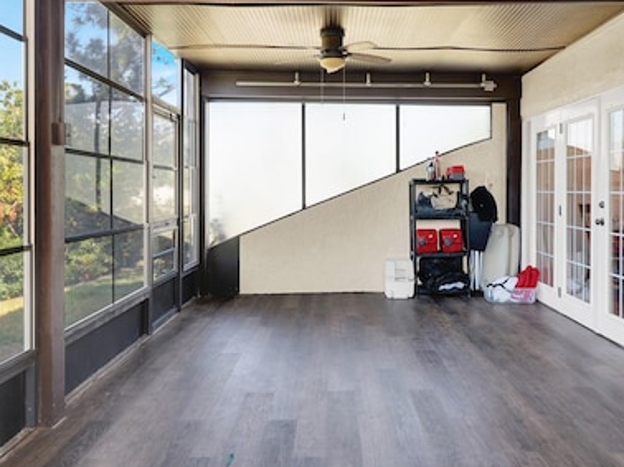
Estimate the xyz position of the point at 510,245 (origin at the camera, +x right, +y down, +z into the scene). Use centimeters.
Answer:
(246, 14, 693)

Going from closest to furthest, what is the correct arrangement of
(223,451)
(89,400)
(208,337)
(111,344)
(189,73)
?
1. (223,451)
2. (89,400)
3. (111,344)
4. (208,337)
5. (189,73)

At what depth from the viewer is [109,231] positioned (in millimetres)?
4191

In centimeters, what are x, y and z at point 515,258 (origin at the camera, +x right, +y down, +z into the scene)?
(251, 30, 692)

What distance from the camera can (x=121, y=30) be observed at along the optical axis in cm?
442

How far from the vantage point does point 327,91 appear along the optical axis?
690 centimetres

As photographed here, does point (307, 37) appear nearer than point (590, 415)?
No

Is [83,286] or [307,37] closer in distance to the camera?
[83,286]

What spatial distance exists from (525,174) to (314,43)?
3089 mm

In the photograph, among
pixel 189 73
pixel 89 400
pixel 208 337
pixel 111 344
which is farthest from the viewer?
pixel 189 73

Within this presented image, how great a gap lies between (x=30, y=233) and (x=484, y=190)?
210 inches

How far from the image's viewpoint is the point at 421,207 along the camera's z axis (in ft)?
22.8

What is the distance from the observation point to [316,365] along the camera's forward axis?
4.16 m

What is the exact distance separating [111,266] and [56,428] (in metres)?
1.40

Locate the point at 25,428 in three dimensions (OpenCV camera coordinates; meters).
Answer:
(-1.52, 1.03, 3.08)

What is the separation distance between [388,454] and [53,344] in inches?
75.0

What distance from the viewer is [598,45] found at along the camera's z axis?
4.88 meters

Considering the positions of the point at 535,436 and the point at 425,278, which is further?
the point at 425,278

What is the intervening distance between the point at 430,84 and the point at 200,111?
2788mm

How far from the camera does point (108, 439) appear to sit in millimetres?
2959

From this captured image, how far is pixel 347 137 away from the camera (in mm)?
7113

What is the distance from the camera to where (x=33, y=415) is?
312cm

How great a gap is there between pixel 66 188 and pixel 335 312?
10.6ft
